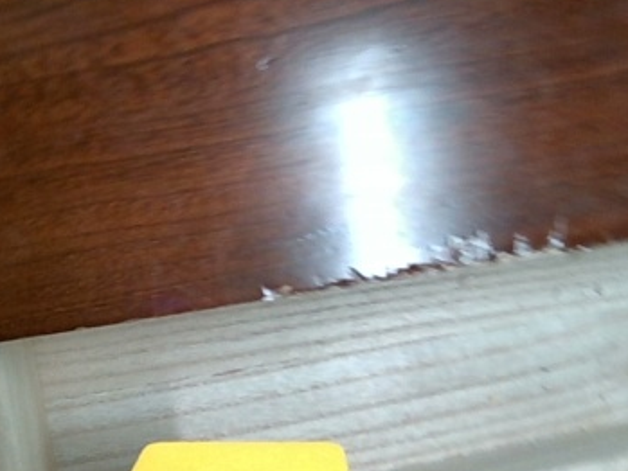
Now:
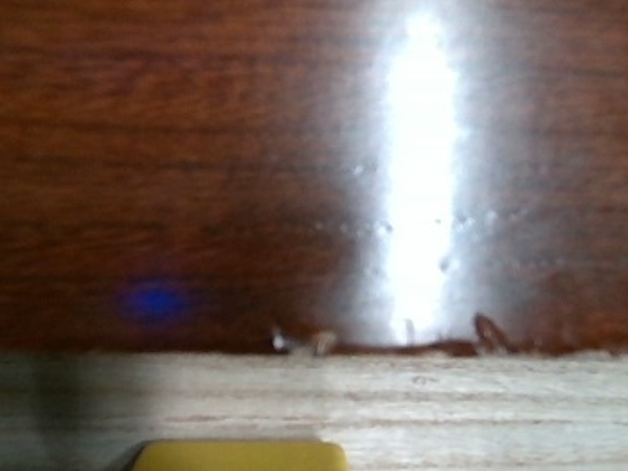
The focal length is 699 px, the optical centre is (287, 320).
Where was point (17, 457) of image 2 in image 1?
[129, 412]
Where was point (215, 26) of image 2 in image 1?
[217, 170]
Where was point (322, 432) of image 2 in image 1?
[306, 366]
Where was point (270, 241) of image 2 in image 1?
[255, 250]
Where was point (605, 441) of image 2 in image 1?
[479, 342]
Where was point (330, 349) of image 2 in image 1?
[287, 289]
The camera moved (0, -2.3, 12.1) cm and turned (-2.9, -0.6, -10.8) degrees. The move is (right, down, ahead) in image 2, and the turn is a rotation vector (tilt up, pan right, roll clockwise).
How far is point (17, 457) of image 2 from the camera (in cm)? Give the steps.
Match in image 1: (129, 412)
Lens distortion: small
With the camera's turn undone = (129, 412) rotated by (2.9, 0.6, 10.8) degrees = (126, 346)
Parallax in y = 346 - 457 = -111 px
Pixels from centre = 346 - 320 = 26 px
Depth = (focal length × move down - pixels from centre × move ahead) / parallax = (699 × (-2.3) - 26 × 12.1) / (-111) = (-1607.7 - 314.6) / (-111) = -1922.3 / (-111) = 17.3 cm
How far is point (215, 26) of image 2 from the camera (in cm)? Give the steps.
Match in image 1: (217, 170)
Lens distortion: small
With the camera's turn undone = (217, 170) rotated by (2.9, 0.6, 10.8) degrees = (257, 123)
Parallax in y = 123 - 26 = 97 px
Pixels from centre = 123 - 320 = -197 px
Depth = (focal length × move down - pixels from centre × move ahead) / parallax = (699 × (-2.3) - (-197) × 12.1) / 97 = (-1607.7 - (-2383.7)) / 97 = 776 / 97 = 8.0 cm
